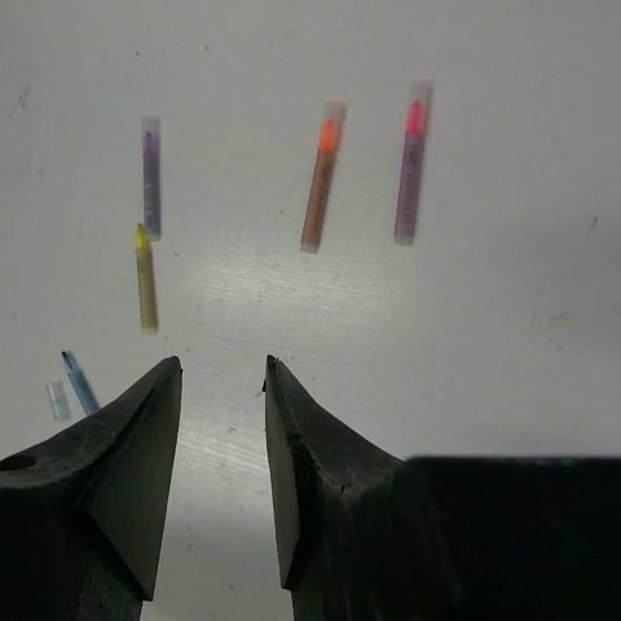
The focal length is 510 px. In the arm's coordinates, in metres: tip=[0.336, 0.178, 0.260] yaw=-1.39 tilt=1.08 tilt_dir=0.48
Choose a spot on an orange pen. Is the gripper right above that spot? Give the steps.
Orange pen: at (334, 110)
Going straight down, the gripper lands at: (402, 372)
Offset right in the image: about -0.044 m
Offset up in the image: about 0.209 m
Image right, in the arm's axes = (cos(yaw), sin(yaw)) = (cos(-1.39), sin(-1.39)) = (0.180, -0.984)
Image up, in the arm's axes = (-sin(yaw), cos(yaw)) = (0.984, 0.180)
Move = offset right * image right + offset up * image up = -0.044 * (0.180, -0.984) + 0.209 * (0.984, 0.180) = (0.198, 0.081) m
New position = tip + move = (0.336, 0.178) + (0.198, 0.081) = (0.534, 0.259) m
Length of the move = sqrt(0.198^2 + 0.081^2) = 0.214 m
Lined up (within 0.02 m)? 0.214 >= 0.02, so no
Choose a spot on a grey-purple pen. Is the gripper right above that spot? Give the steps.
Grey-purple pen: at (149, 122)
Going straight down, the gripper lands at: (402, 372)
Offset right in the image: about -0.228 m
Offset up in the image: about 0.242 m
Image right, in the arm's axes = (cos(yaw), sin(yaw)) = (cos(-1.39), sin(-1.39)) = (0.180, -0.984)
Image up, in the arm's axes = (-sin(yaw), cos(yaw)) = (0.984, 0.180)
Move = offset right * image right + offset up * image up = -0.228 * (0.180, -0.984) + 0.242 * (0.984, 0.180) = (0.197, 0.268) m
New position = tip + move = (0.336, 0.178) + (0.197, 0.268) = (0.533, 0.446) m
Length of the move = sqrt(0.197^2 + 0.268^2) = 0.333 m
Lined up (within 0.02 m)? 0.333 >= 0.02, so no
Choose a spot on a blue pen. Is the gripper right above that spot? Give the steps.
Blue pen: at (87, 397)
Going straight down, the gripper lands at: (402, 372)
Offset right in the image: about -0.297 m
Offset up in the image: about -0.024 m
Image right, in the arm's axes = (cos(yaw), sin(yaw)) = (cos(-1.39), sin(-1.39)) = (0.180, -0.984)
Image up, in the arm's axes = (-sin(yaw), cos(yaw)) = (0.984, 0.180)
Move = offset right * image right + offset up * image up = -0.297 * (0.180, -0.984) + (-0.024) * (0.984, 0.180) = (-0.077, 0.288) m
New position = tip + move = (0.336, 0.178) + (-0.077, 0.288) = (0.259, 0.466) m
Length of the move = sqrt((-0.077)^2 + 0.288^2) = 0.298 m
Lined up (within 0.02 m)? 0.298 >= 0.02, so no
